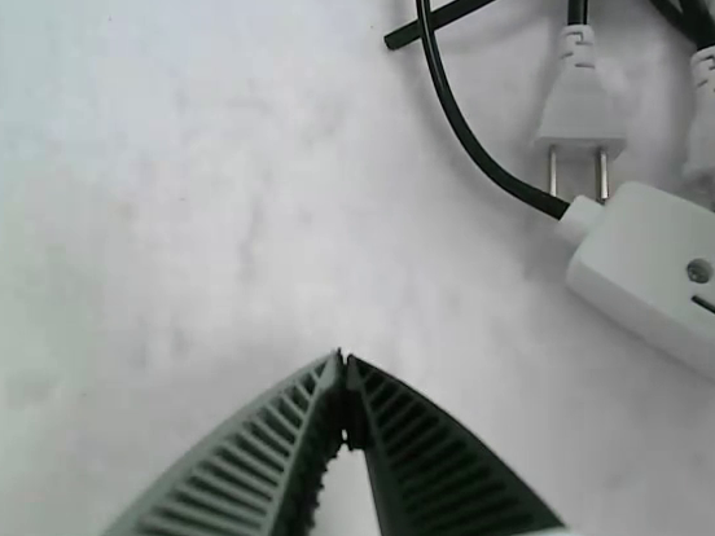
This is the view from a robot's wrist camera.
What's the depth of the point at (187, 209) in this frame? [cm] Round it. 16
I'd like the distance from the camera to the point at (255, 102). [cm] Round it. 16
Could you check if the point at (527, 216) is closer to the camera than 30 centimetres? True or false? true
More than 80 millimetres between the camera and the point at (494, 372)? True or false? true
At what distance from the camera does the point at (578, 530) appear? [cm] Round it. 13
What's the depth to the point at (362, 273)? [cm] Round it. 15
